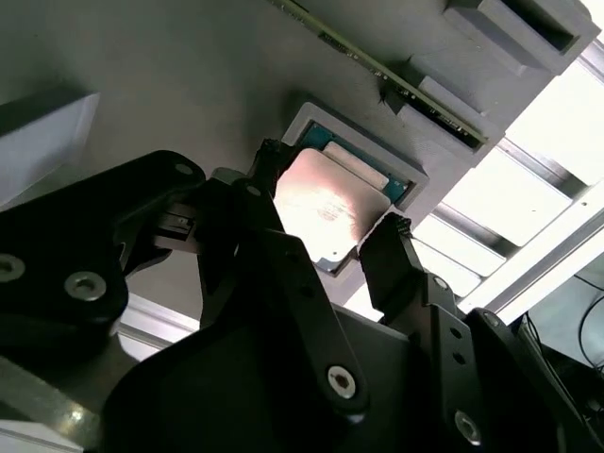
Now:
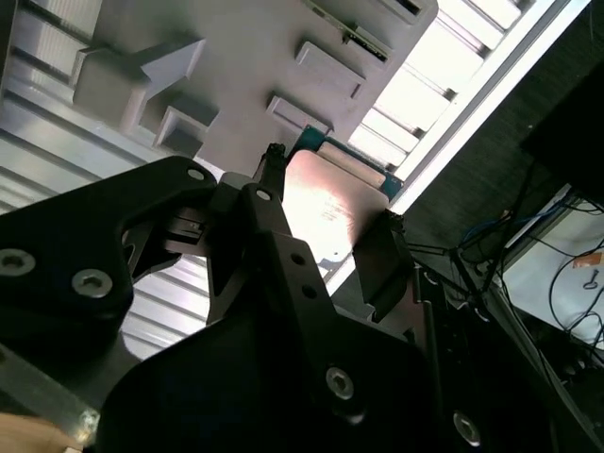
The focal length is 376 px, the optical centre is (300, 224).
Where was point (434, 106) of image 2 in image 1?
[543, 208]
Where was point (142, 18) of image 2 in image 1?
out of view
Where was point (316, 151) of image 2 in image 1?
moved
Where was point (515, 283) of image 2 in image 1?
[543, 318]
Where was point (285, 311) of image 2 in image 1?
on the gripper
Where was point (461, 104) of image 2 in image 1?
[593, 205]
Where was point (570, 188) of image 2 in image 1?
out of view
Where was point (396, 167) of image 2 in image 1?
[460, 297]
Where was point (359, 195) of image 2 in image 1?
moved
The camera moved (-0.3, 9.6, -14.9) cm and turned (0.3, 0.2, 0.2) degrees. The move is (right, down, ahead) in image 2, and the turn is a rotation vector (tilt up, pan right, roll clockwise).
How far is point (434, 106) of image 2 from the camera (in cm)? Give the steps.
In image 1: (543, 208)
Lens distortion: small
Corrected for the turn = (543, 208) rotated by (-0.3, -0.2, -0.2) degrees = (541, 209)
Shift in x = 541 - 434 = 107 px
Pixels from centre = 541 - 300 = 241 px
Depth = (focal length * move right - pixels from centre * move ahead) / shift = (376 * (-0.3) - 241 * (-14.9)) / 107 = (-112.8 - (-3590.9)) / 107 = 3478.1 / 107 = 32.5 cm
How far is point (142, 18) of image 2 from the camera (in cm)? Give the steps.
In image 1: out of view, so can't triangulate
Depth ≈ 28.4 cm
